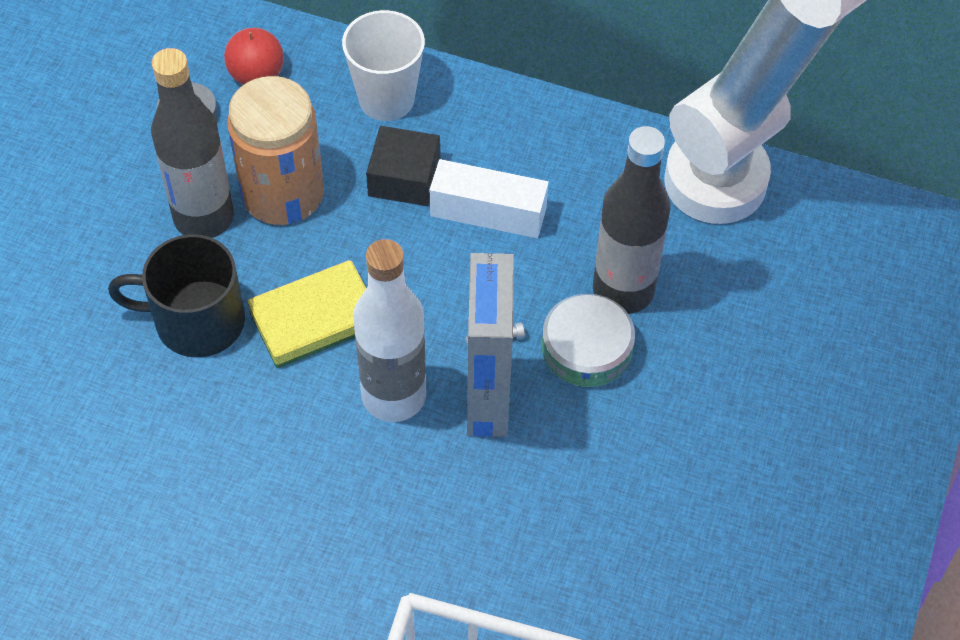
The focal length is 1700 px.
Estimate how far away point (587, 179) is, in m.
1.69
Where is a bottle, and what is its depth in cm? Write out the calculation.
Position in the image: (189, 151)
Opposite edges: (155, 151), (218, 136)
Span in pixels = sqrt((218 - 155)**2 + (151 - 136)**2) = 65 px
Physical span ~ 5.9 cm
Distance from the camera = focal length * physical span / span in pixels = 1700 * 5.9 / 65 = 154.3 cm
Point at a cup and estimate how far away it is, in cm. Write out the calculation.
Position in the image: (384, 52)
Opposite edges: (370, 116), (389, 11)
Span in pixels = sqrt((389 - 370)**2 + (116 - 11)**2) = 107 px
Physical span ~ 10.7 cm
Distance from the camera = focal length * physical span / span in pixels = 1700 * 10.7 / 107 = 170.0 cm
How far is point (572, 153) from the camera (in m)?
1.71
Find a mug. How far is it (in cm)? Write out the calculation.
Position in the image: (189, 286)
Opposite edges: (153, 251), (225, 348)
Span in pixels = sqrt((225 - 153)**2 + (348 - 251)**2) = 121 px
Physical span ~ 11.1 cm
Distance from the camera = focal length * physical span / span in pixels = 1700 * 11.1 / 121 = 156.0 cm
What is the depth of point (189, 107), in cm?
150.3
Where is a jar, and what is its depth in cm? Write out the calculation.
Position in the image: (276, 150)
Opposite edges: (265, 77), (286, 223)
Span in pixels = sqrt((286 - 265)**2 + (223 - 77)**2) = 148 px
Physical span ~ 14.8 cm
Distance from the camera = focal length * physical span / span in pixels = 1700 * 14.8 / 148 = 170.0 cm
